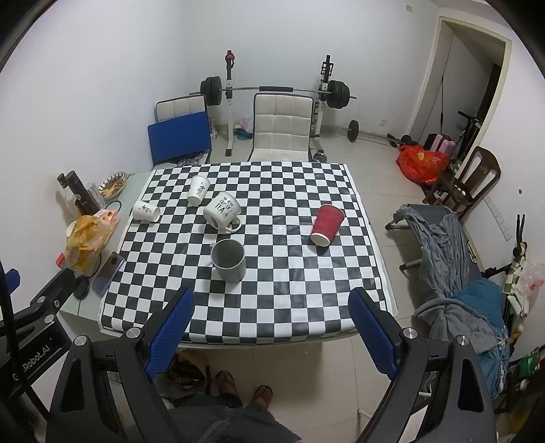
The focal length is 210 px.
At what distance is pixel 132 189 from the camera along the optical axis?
2.571 feet

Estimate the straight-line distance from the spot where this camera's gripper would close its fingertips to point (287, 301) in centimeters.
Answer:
44.5

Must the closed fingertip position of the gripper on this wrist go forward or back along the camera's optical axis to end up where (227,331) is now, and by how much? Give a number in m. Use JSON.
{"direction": "forward", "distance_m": 0.357}

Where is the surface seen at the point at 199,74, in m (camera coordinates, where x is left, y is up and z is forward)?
(0.808, 1.761, 1.774)

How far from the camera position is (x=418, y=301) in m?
1.26

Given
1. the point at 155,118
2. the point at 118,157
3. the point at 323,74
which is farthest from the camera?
the point at 323,74

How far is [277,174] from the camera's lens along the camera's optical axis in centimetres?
84.3

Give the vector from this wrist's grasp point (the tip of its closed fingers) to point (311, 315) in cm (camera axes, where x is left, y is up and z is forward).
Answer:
(-10.4, -18.6, 39.3)

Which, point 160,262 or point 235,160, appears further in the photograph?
point 235,160

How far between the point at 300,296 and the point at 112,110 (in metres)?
1.27

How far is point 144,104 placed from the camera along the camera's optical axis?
3.475ft

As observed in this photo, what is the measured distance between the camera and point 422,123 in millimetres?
2279

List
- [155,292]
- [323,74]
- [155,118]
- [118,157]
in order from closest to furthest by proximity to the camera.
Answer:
[155,292]
[118,157]
[155,118]
[323,74]

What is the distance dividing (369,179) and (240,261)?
2.00 m

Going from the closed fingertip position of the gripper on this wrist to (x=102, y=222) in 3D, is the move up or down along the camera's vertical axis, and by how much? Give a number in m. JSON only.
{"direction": "up", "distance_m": 0.065}

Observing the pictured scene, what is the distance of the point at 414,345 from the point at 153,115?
5.792 ft

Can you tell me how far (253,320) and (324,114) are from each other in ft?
8.79

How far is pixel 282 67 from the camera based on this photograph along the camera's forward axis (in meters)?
1.83

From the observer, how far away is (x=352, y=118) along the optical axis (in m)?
2.43

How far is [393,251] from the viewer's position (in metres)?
1.52

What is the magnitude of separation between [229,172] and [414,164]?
2202mm

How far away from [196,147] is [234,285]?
1221 millimetres

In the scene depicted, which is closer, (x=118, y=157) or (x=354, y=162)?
(x=118, y=157)

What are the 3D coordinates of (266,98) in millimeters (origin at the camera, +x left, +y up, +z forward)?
(36, 891, 1212)

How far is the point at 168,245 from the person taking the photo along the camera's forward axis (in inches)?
24.64

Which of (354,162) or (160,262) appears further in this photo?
(354,162)

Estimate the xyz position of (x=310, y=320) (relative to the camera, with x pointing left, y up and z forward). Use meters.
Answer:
(-0.103, -0.235, 0.514)
